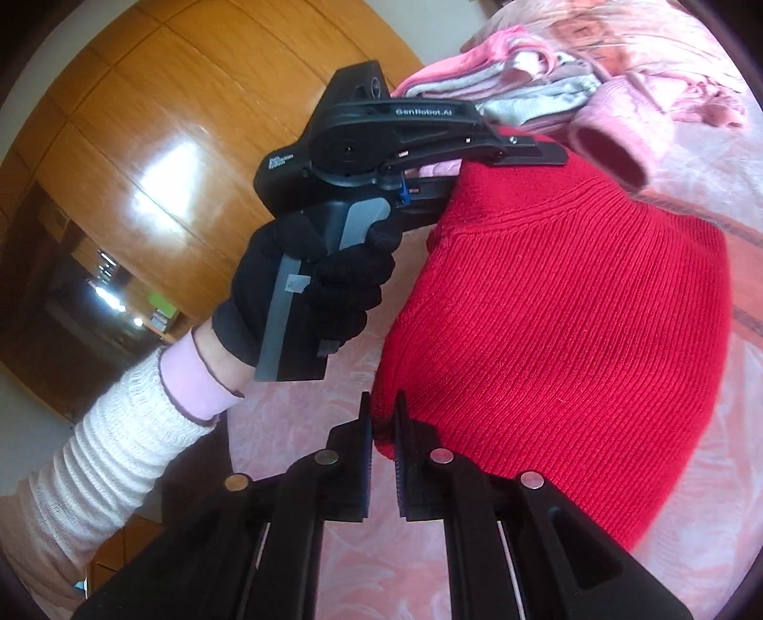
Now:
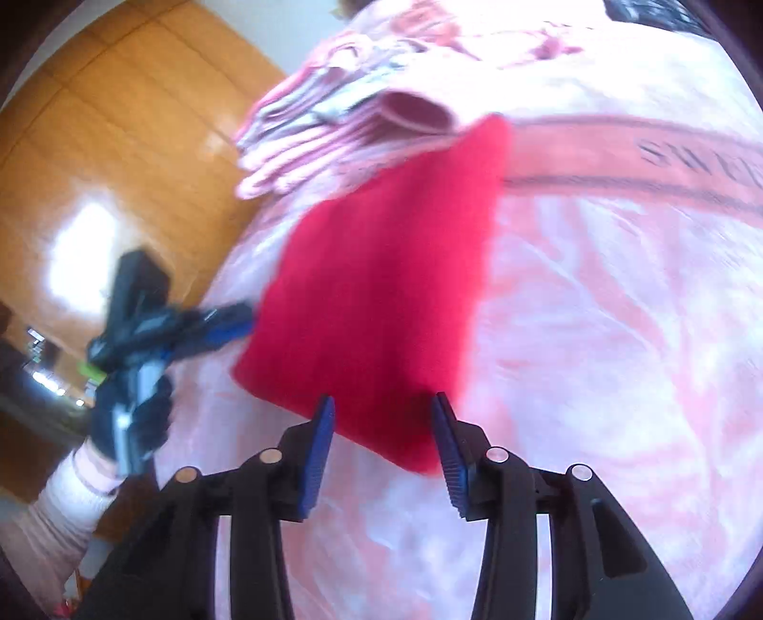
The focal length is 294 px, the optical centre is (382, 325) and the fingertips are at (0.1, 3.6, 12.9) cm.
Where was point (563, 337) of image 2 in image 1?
[701, 473]
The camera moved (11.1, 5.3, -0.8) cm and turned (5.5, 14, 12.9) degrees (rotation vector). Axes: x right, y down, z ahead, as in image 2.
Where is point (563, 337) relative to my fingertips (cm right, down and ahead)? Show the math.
Match in image 1: (701, 473)
Lens distortion: too large to triangulate
Depth ≈ 13.0 cm
Right of the camera ≈ 9.3 cm
Down from the camera ≈ 0.6 cm
Offset = (right, down, depth) - fingertips = (9.3, 0.6, 13.0) - (0.1, 3.6, 12.9) = (9.2, -3.0, 0.1) cm
Would the fingertips close on that exact spot? no
